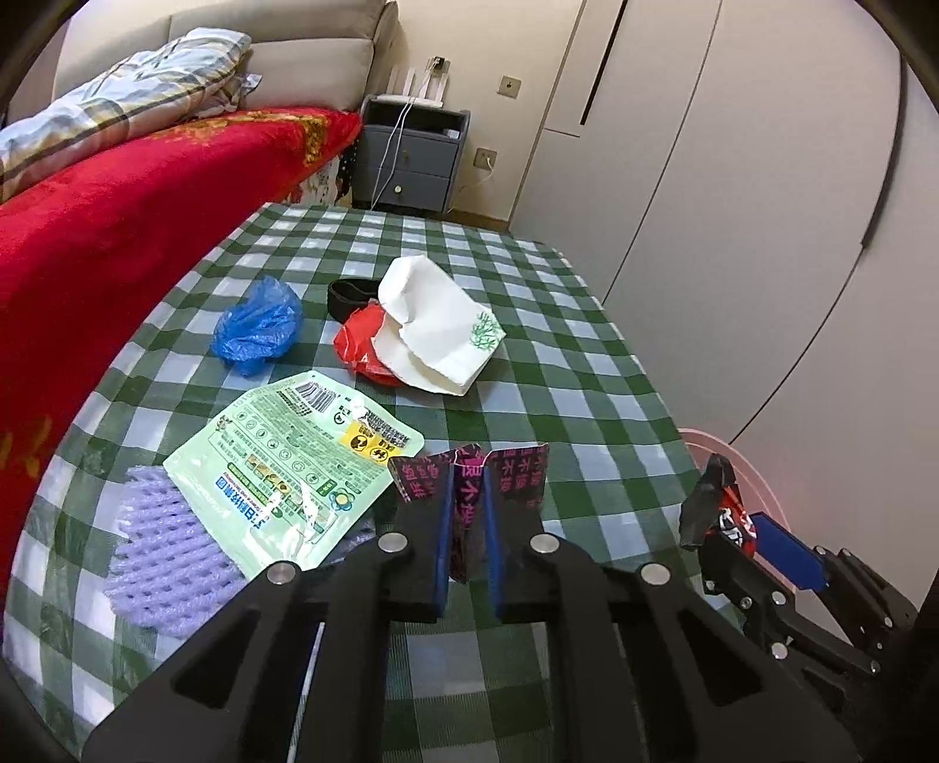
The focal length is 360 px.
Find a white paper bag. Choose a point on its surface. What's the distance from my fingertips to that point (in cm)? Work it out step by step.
Where the fingertips would meet: at (468, 477), depth ≈ 13.1 cm
White paper bag: at (441, 329), depth ≈ 23.2 cm
Forward = object depth − fingertip depth = 23.2 − 13.1 = 10.1 cm
Right of the fingertips ≈ -1.8 cm
Down from the fingertips ≈ -7.0 cm
Distance = √(forward² + right² + down²) = √(10.1² + (-1.8)² + (-7.0)²) = 12.4 cm
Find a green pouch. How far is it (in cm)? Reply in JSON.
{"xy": [294, 464], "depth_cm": 15.2}
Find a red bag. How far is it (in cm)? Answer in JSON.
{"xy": [358, 347], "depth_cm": 22.2}
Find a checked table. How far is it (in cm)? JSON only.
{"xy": [529, 382], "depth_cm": 28.3}
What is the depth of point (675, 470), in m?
0.251
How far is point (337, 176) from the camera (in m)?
0.828
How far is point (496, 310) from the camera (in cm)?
35.4
